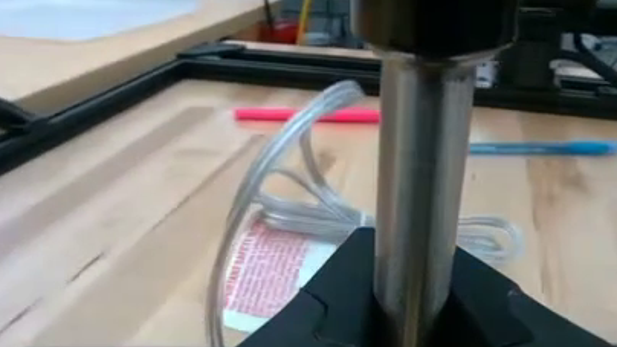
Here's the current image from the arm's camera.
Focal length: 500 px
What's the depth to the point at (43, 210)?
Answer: about 0.300m
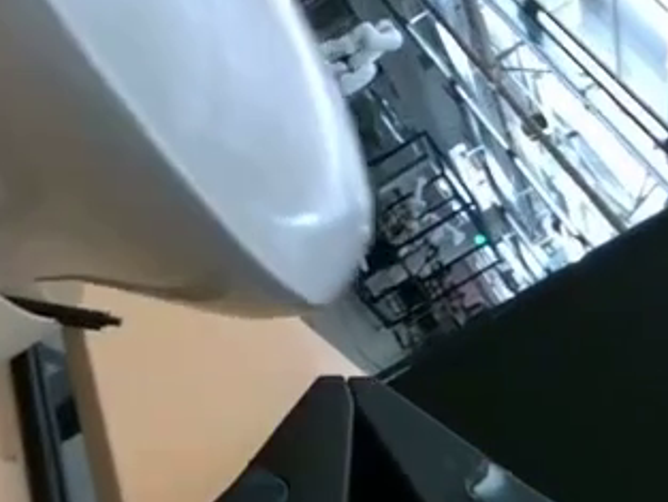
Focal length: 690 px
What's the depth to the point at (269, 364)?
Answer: about 1.032m
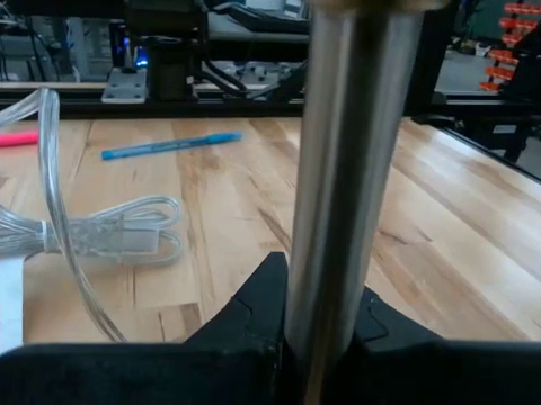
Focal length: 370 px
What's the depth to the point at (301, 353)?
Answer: about 0.063m
